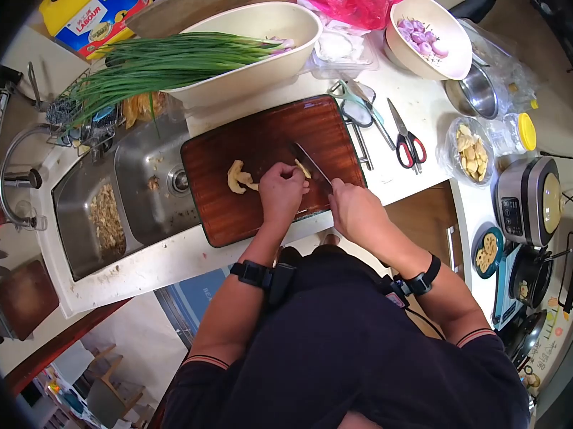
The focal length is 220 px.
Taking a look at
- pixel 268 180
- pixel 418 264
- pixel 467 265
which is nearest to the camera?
pixel 418 264

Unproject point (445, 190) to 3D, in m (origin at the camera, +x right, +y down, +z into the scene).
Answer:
(0.506, -0.078, 0.569)

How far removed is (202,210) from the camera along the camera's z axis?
461mm

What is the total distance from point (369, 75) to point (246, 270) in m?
0.54

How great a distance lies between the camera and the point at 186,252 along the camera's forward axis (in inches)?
19.17

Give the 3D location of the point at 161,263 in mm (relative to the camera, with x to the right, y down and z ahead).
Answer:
(-319, 122, 489)

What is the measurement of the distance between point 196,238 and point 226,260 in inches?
3.36

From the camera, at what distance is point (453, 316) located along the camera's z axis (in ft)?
0.80

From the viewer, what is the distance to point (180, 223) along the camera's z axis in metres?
0.66

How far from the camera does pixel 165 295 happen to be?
132.2 centimetres

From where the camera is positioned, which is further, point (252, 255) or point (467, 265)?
point (467, 265)

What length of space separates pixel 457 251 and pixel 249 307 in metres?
0.70

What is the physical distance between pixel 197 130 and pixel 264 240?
1.050 ft

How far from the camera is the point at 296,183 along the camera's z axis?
390mm

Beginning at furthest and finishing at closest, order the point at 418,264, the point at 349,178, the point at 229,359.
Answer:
1. the point at 349,178
2. the point at 418,264
3. the point at 229,359

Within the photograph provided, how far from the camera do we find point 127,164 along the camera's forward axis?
21.15 inches

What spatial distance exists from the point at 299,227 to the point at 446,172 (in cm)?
41.7

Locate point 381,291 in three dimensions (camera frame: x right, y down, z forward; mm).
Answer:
(153, 125, 320)

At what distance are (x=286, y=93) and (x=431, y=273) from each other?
0.47 m

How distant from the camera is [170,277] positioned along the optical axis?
1.626 feet

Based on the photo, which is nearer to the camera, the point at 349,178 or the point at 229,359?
the point at 229,359

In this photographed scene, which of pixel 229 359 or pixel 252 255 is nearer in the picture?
pixel 229 359

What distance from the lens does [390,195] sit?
0.48 meters
